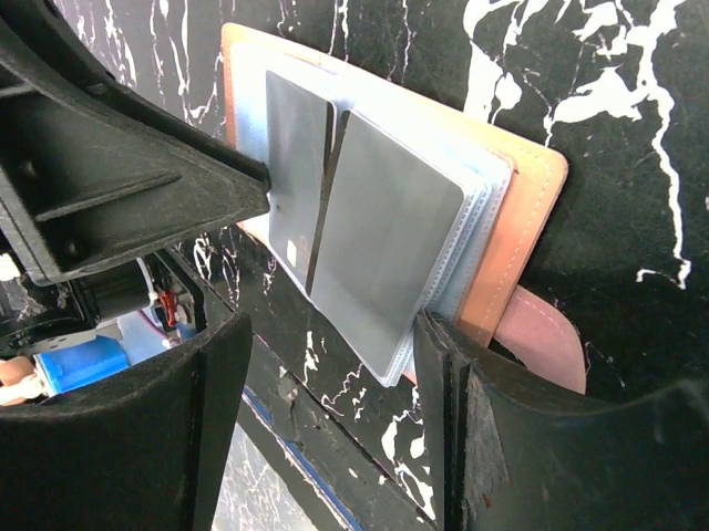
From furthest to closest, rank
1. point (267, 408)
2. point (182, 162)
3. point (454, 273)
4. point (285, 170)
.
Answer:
point (267, 408) → point (285, 170) → point (182, 162) → point (454, 273)

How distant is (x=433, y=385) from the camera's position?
11.4 cm

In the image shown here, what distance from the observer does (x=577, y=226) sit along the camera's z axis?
11.3cm

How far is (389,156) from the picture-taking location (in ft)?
0.437

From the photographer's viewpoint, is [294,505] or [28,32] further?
[294,505]

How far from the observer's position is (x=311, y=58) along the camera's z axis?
0.165 m

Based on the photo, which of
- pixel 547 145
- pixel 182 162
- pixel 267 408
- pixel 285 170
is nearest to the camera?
pixel 547 145

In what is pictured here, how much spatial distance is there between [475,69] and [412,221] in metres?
0.046

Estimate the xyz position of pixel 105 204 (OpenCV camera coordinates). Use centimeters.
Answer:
(-9.2, -2.4, 15.9)

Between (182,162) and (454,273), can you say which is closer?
(454,273)

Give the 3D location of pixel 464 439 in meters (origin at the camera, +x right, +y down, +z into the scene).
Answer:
(0.023, 0.036, 0.092)

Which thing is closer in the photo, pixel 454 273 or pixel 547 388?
pixel 547 388

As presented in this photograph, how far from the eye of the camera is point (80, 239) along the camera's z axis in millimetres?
160

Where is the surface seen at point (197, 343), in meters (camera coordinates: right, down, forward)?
(-0.040, 0.019, 0.111)

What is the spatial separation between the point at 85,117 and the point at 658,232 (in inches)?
6.77

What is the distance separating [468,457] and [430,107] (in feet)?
0.321

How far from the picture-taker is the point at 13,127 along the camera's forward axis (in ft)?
0.458

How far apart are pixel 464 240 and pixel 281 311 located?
0.151 meters

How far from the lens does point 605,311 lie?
0.114 meters

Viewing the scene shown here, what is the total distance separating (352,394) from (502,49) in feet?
0.551

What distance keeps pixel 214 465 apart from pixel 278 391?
188 mm

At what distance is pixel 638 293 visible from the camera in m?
0.107

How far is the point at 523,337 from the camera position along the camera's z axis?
133mm
